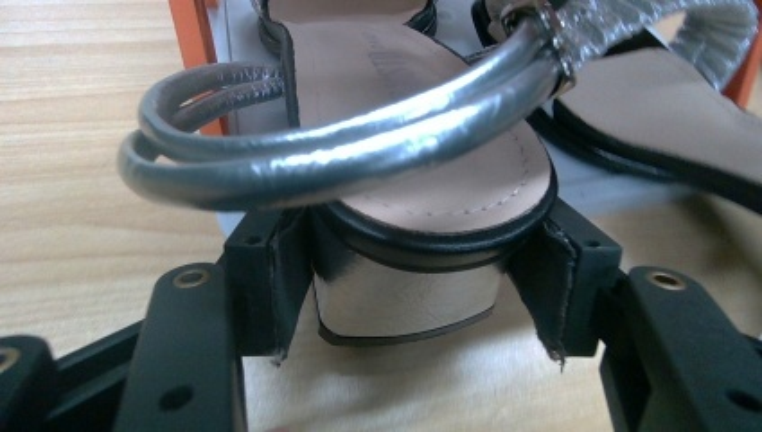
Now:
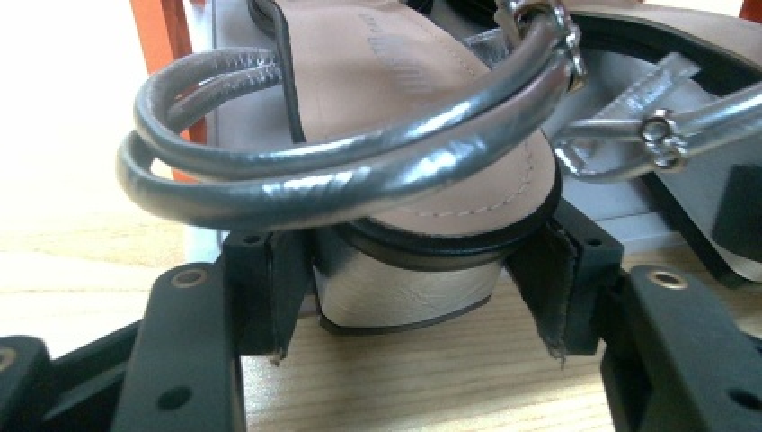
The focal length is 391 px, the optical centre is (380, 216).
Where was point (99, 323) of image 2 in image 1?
[144, 280]
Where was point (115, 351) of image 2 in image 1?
on the gripper
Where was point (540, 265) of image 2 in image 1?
on the gripper
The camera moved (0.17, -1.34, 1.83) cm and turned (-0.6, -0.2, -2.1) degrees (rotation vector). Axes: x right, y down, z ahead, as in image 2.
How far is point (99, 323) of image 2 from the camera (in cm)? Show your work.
Same point in image 1: (144, 280)
Lens distortion: small
Without the rotation = (144, 280) rotated by (0.6, 0.2, 2.1) degrees = (144, 267)
Parallax in y = 267 - 323 = -56 px
Pixels from centre = 267 - 216 = 51 px
Depth = (focal length · move down - pixels from centre · move ahead) / parallax = (391 · (-1.34) - 51 · 1.83) / (-56) = (-523.94 - 93.33) / (-56) = -617.27 / (-56) = 11.0 cm
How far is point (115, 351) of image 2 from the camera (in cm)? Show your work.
Same point in image 1: it moves with the camera, so can't triangulate
Estimated depth ≈ 6.7 cm
